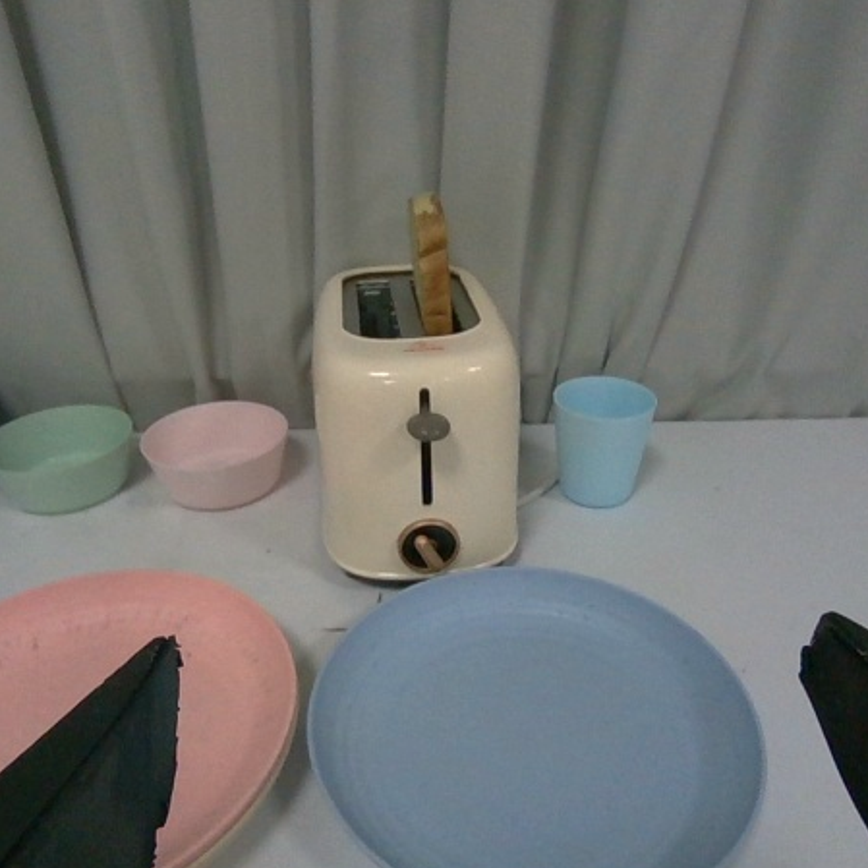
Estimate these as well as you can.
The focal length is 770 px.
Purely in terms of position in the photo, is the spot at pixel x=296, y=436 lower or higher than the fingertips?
The spot at pixel x=296, y=436 is higher in the photo.

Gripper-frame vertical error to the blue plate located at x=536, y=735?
The gripper should go 25.4 cm down.

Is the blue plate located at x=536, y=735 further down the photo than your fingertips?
Yep.

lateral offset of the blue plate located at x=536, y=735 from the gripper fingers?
6.4 cm to the right, more or less.

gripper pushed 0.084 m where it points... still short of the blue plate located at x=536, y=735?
Yep

